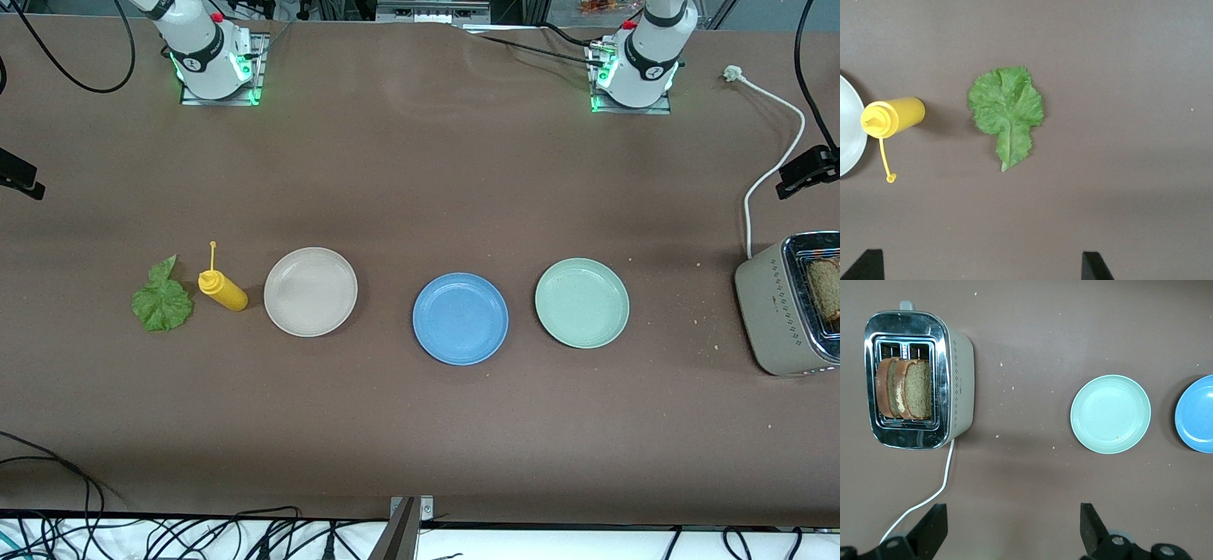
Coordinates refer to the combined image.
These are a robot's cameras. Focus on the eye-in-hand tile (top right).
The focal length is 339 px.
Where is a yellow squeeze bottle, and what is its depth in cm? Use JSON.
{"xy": [894, 116], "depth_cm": 42.9}
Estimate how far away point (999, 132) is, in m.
0.544
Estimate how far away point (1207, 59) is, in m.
0.532
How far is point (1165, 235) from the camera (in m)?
0.585
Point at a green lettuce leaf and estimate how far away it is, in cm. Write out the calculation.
Location: (1006, 109)
Edges: (989, 71), (1029, 152)
Apparent span = √((1029 − 989)² + (152 − 71)²) = 90 px
Real span ≈ 14.6 cm
Depth = focal length × real span ÷ apparent span = 339 × 14.6 ÷ 90 = 55.0 cm
